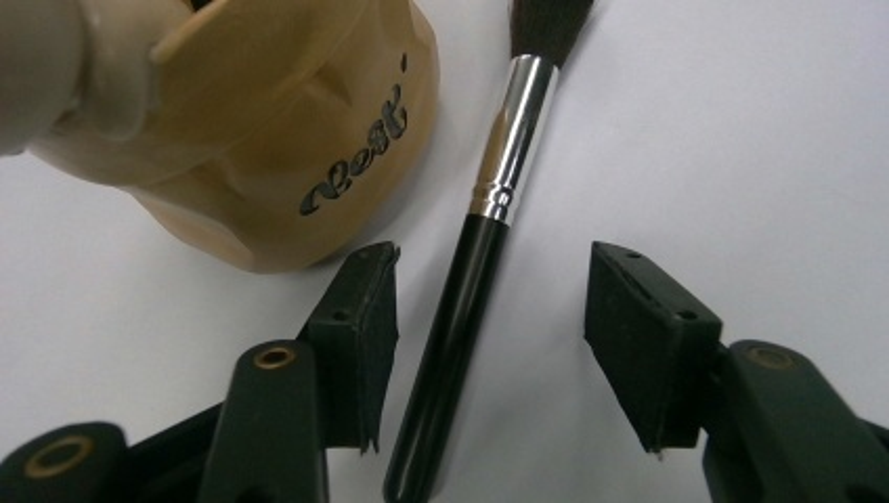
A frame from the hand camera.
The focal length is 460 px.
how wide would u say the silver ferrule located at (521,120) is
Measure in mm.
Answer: 12 mm
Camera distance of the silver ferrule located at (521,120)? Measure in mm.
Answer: 119 mm
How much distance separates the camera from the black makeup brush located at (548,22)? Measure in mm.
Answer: 119 mm
